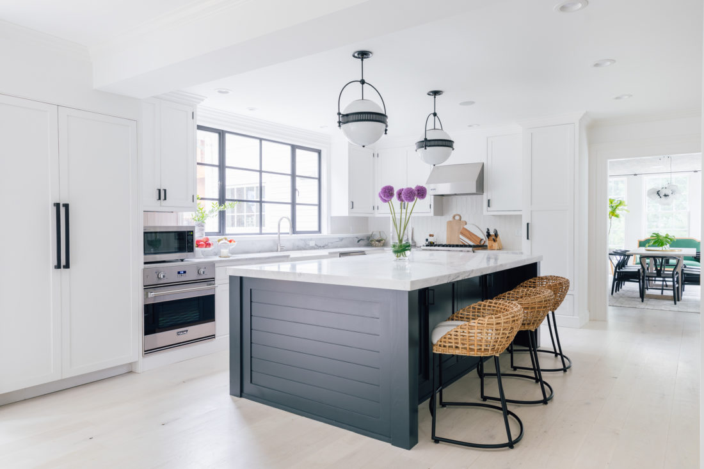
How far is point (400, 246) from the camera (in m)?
3.24
